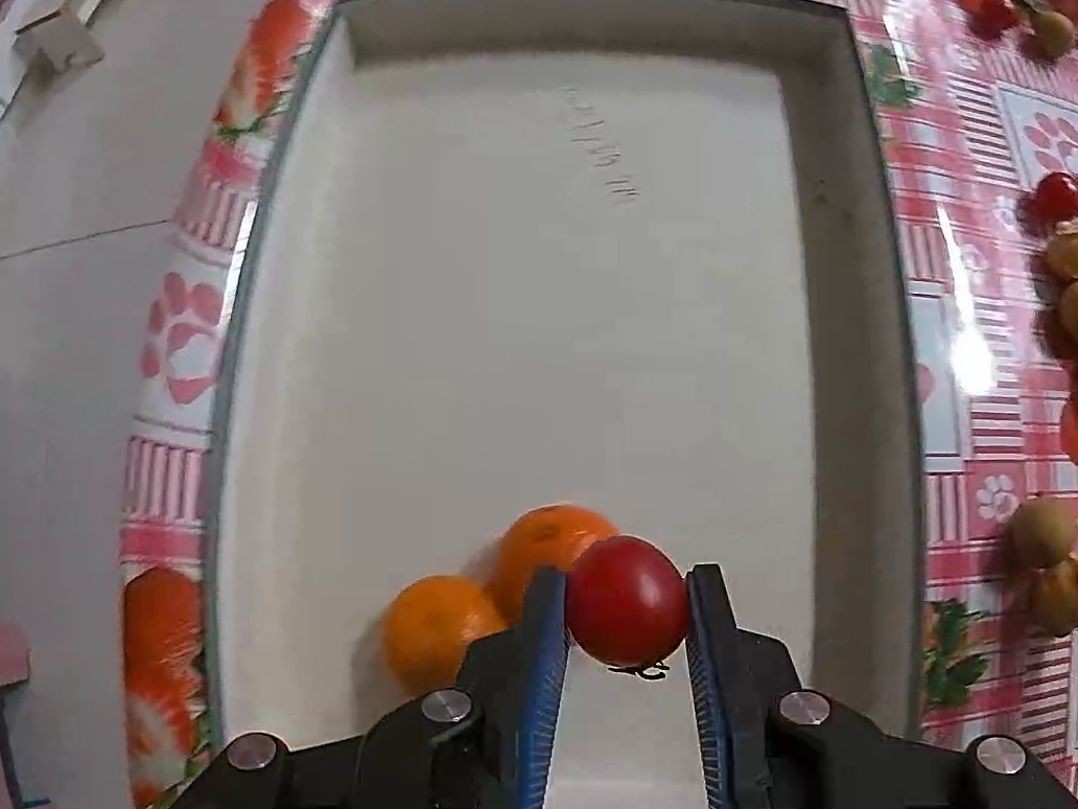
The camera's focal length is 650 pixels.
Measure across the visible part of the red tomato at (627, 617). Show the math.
True span ≈ 2.6 cm
Edge pixels: (627, 535), (627, 672)
Span in the image = 672 - 535 = 137 px
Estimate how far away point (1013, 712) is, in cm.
19.5
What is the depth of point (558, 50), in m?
0.237
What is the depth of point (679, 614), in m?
0.113
